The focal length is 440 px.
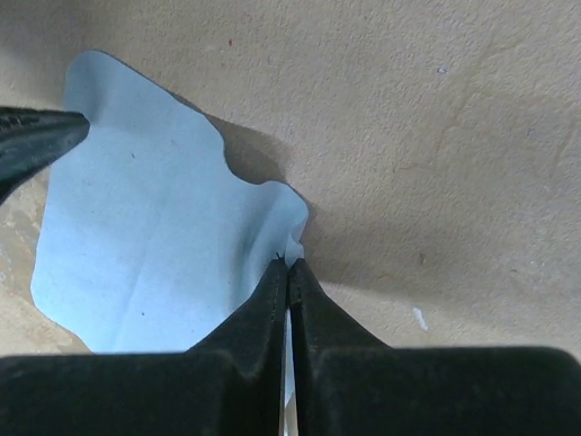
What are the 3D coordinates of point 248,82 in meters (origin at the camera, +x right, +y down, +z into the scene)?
(-0.012, -0.039, 0.128)

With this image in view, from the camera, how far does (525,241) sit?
0.123 m

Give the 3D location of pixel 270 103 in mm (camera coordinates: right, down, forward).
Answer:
(-6, -33, 128)

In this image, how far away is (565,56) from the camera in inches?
3.96

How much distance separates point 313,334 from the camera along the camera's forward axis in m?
0.086

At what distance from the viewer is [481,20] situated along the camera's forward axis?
103 mm

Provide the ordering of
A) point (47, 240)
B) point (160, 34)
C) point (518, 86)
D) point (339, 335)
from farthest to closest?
point (47, 240) → point (160, 34) → point (518, 86) → point (339, 335)

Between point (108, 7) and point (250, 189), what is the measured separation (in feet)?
0.226

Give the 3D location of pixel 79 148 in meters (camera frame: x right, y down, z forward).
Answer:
(-0.076, -0.025, 0.158)

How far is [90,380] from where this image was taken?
34 mm

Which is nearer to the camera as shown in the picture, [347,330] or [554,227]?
[347,330]

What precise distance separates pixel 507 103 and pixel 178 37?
0.092 m

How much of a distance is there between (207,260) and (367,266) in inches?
2.31

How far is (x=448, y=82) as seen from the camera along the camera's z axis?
111mm

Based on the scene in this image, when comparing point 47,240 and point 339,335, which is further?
point 47,240

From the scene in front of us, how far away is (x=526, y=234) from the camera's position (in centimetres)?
12.2

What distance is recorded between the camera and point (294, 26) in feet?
0.383

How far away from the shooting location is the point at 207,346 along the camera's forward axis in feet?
0.268

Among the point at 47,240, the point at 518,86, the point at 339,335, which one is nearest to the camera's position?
the point at 339,335

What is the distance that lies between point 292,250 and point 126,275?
76mm

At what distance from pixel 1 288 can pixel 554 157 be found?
0.778 feet

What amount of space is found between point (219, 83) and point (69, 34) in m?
0.053

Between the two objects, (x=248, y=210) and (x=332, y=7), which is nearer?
(x=332, y=7)
